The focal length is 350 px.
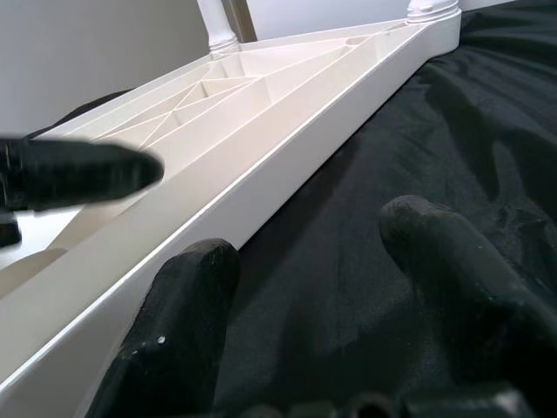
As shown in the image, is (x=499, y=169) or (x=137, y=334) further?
(x=499, y=169)

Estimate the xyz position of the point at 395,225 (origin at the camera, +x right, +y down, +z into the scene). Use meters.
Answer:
(0.030, 0.005, 0.092)

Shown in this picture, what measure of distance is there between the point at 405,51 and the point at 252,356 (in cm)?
30.4

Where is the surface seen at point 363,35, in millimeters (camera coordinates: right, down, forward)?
(99, -198, 410)

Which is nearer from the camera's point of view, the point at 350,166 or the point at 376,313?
the point at 376,313

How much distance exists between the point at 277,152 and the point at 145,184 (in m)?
0.069

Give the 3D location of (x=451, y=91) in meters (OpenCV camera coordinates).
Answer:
(0.143, -0.094, 0.291)

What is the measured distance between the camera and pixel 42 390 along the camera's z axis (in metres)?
0.111

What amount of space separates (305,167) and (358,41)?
26.4cm

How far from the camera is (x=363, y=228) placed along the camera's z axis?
0.624 ft

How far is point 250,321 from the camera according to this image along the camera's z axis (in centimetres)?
15.9

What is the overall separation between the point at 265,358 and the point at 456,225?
9.7 cm

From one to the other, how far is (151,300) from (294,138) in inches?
5.80

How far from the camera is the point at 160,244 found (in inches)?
5.71

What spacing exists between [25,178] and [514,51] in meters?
0.399

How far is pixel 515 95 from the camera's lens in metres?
0.258

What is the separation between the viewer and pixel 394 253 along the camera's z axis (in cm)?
9.6

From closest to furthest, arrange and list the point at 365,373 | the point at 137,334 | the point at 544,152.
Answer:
the point at 137,334
the point at 365,373
the point at 544,152

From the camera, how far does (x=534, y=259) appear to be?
0.143 meters

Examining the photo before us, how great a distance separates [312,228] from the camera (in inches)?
7.78

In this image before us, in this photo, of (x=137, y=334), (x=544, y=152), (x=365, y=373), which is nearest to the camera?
(x=137, y=334)

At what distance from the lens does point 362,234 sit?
187 millimetres

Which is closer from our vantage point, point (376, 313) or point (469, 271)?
point (469, 271)
